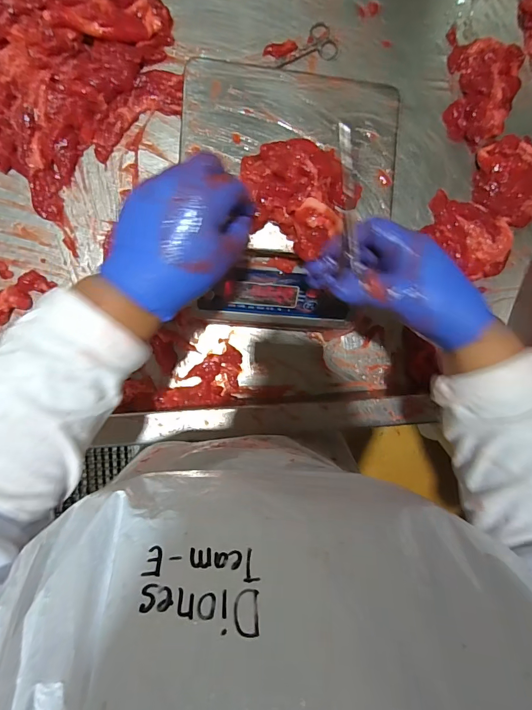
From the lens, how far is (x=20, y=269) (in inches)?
19.66

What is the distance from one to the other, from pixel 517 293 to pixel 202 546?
0.567 meters

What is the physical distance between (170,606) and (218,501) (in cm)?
7.2

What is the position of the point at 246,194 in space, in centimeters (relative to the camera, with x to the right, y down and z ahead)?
(-1.7, -13.6, 33.0)

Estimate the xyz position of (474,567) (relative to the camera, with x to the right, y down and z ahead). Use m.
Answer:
(0.116, 0.118, 0.218)

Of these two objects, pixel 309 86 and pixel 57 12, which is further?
pixel 57 12

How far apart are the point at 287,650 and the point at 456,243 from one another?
0.531 meters

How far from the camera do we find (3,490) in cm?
24.6

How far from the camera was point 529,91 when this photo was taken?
0.581m

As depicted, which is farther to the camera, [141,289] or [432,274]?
[432,274]

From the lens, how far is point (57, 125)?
0.482 meters

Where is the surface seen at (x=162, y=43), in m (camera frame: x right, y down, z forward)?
(-0.134, -0.408, 0.506)

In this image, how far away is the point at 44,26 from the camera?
458mm

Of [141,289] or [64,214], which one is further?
[64,214]

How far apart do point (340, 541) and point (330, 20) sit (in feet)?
2.124

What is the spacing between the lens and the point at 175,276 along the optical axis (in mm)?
287

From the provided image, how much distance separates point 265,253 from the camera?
16.62 inches

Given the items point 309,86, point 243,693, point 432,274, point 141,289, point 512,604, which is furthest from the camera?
point 309,86

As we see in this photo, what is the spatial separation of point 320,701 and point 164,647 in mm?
62

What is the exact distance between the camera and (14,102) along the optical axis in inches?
18.53

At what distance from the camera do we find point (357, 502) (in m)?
0.259

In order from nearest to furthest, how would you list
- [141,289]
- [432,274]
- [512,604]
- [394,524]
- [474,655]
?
[474,655]
[512,604]
[394,524]
[141,289]
[432,274]

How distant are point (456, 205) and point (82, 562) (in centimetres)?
59.2
